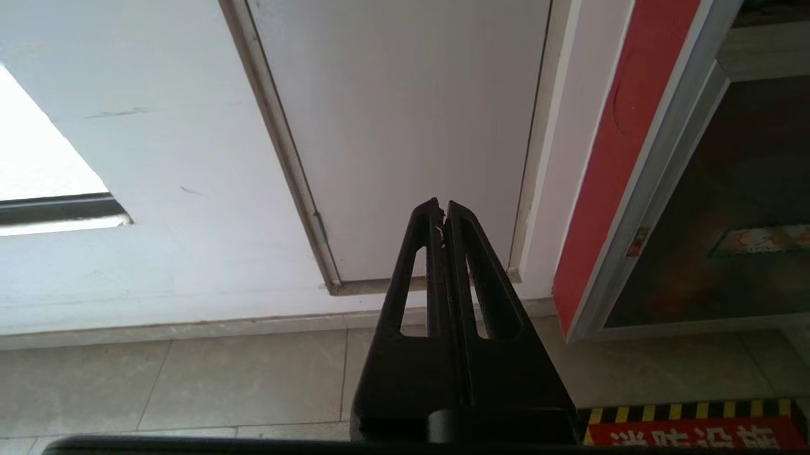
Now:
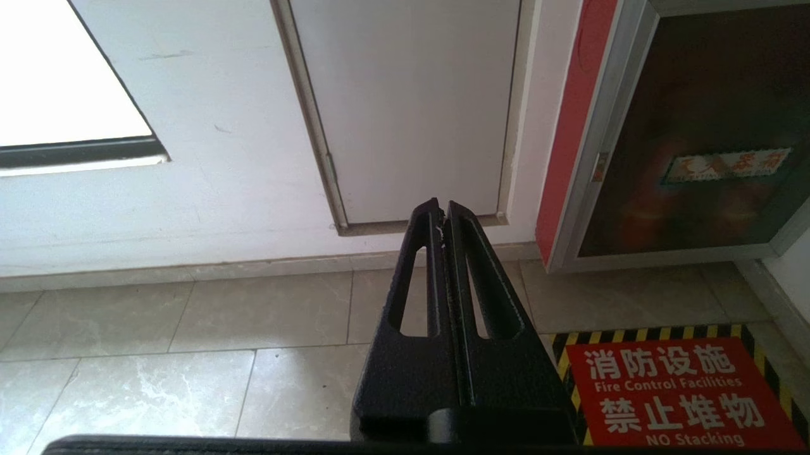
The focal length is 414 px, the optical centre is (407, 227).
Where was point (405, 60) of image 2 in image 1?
[404, 113]
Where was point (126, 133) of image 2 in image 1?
[78, 191]
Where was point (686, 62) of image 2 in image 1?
[756, 130]
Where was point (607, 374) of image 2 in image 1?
out of view
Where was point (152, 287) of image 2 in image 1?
[124, 347]
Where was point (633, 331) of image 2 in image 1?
[665, 407]
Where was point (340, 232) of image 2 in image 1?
[332, 292]
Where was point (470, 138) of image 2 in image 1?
[480, 194]
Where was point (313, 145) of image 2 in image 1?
[298, 206]
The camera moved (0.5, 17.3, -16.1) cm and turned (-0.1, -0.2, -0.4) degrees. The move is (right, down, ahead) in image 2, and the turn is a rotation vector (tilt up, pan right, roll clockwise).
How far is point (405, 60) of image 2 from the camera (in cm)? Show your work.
Same point in image 1: (404, 113)
Lens distortion: small
With the camera's turn undone = (404, 113) rotated by (0.1, 0.2, 0.4) degrees = (406, 112)
Disparity in y = 112 - 60 = 52 px
Pixels from centre = 112 - 227 = -115 px
Depth = (focal length * move down - pixels from centre * move ahead) / disparity = (414 * 17.3 - (-115) * (-16.1)) / 52 = (7162.2 - 1851.5) / 52 = 5310.7 / 52 = 102.1 cm
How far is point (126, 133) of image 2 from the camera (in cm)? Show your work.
Same point in image 1: (78, 191)
Lens distortion: small
With the camera's turn undone = (78, 191) rotated by (0.1, 0.2, 0.4) degrees = (81, 188)
Disparity in y = 188 - 133 = 55 px
Pixels from centre = 188 - 227 = -39 px
Depth = (focal length * move down - pixels from centre * move ahead) / disparity = (414 * 17.3 - (-39) * (-16.1)) / 55 = (7162.2 - 627.9) / 55 = 6534.3 / 55 = 118.8 cm
